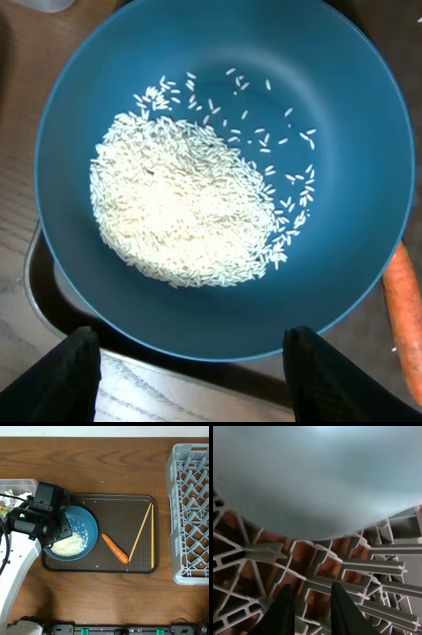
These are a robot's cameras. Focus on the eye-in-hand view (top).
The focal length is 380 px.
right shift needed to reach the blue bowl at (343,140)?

yes

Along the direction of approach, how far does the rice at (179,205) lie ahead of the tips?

14.3 cm

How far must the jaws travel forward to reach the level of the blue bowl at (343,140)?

15.8 cm

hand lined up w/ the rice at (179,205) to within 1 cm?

no

